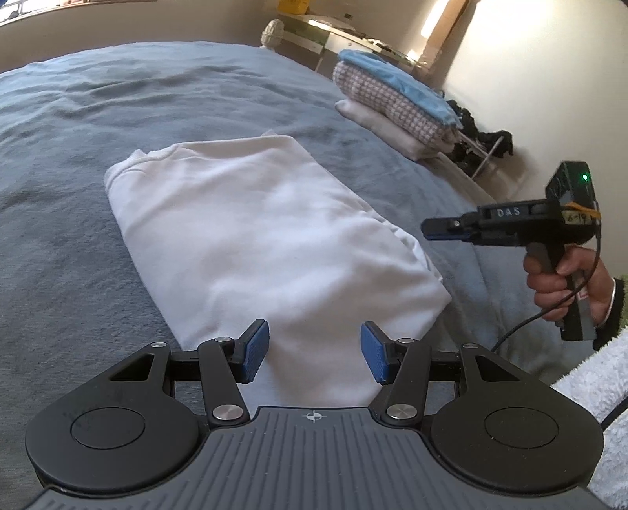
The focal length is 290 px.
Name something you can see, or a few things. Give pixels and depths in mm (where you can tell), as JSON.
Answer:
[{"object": "fluffy white sleeve", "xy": [597, 377]}, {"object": "white garment", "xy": [251, 243], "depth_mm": 222}, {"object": "blue-grey bedspread", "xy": [98, 118], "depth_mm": 302}]

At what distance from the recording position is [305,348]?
0.185 metres

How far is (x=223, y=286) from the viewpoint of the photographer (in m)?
0.185

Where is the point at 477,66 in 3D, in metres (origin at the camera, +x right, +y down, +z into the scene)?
(0.936, -1.108, 1.233)

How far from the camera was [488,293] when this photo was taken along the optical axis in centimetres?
36.4

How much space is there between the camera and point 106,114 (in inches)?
12.32

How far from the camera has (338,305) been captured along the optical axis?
21.4 cm

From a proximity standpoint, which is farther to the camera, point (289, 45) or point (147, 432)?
point (289, 45)

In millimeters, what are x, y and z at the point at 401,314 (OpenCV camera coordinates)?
(75, 48, 246)

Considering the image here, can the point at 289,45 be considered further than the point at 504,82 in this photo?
Yes

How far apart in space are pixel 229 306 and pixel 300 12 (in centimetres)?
186.0

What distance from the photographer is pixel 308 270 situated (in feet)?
0.731

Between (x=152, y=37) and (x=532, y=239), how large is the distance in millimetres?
1759

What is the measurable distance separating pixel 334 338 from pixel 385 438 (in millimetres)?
146

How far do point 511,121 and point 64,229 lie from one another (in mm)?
1858

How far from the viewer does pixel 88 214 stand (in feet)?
0.673

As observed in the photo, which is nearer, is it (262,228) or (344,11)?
(262,228)

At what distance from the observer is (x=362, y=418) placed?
0.063m
